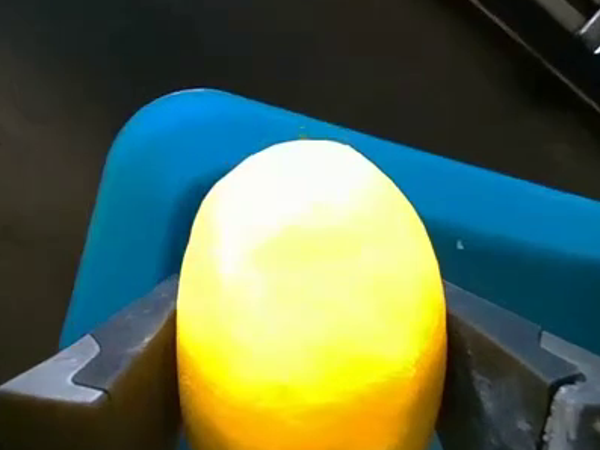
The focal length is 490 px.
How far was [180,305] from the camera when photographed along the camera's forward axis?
0.268 feet

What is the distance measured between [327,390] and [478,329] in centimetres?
2.5

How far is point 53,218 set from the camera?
0.161m

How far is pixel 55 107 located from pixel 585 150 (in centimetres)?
18.9

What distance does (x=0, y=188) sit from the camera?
0.158 metres

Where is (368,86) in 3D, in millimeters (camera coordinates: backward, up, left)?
(-177, 50, -24)

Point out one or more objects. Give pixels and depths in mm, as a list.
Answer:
- lemon (309, 311): 80 mm

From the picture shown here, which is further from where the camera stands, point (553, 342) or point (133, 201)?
point (133, 201)

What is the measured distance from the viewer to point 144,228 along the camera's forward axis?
0.361ft

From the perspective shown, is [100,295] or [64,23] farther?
[64,23]

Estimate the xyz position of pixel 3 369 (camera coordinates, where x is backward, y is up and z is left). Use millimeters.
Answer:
(-159, -49, 100)

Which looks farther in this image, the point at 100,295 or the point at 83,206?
the point at 83,206

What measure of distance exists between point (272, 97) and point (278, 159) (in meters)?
0.086

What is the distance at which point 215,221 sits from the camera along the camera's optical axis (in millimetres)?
88

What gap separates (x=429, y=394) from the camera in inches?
3.20

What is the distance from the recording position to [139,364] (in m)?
0.066

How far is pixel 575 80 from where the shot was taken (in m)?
0.177
